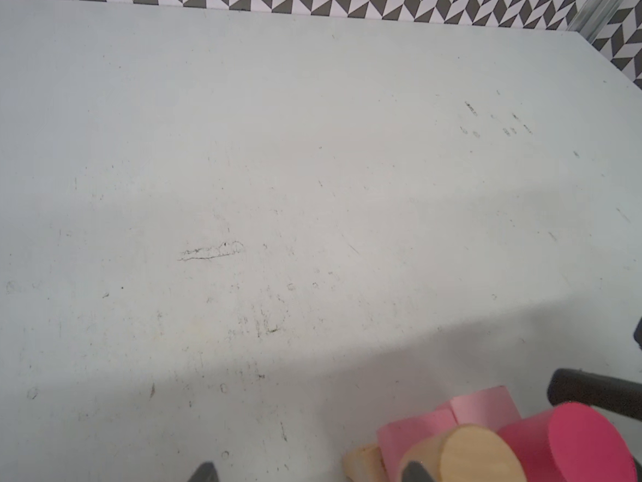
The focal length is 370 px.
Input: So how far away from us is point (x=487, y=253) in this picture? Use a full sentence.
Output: Seen from the camera, point (x=487, y=253) lies at a depth of 28.8 cm.
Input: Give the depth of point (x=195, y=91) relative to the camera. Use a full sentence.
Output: Point (x=195, y=91) has a depth from the camera of 31.9 cm.
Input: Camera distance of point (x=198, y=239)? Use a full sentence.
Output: The depth of point (x=198, y=239) is 23.2 cm.
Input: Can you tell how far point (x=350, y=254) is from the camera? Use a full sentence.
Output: The camera sees point (x=350, y=254) at a depth of 25.5 cm.
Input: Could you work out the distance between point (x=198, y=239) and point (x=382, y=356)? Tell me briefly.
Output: Straight-line distance, point (x=198, y=239) to point (x=382, y=356): 13.2 cm.
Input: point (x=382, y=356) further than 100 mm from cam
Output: Yes.
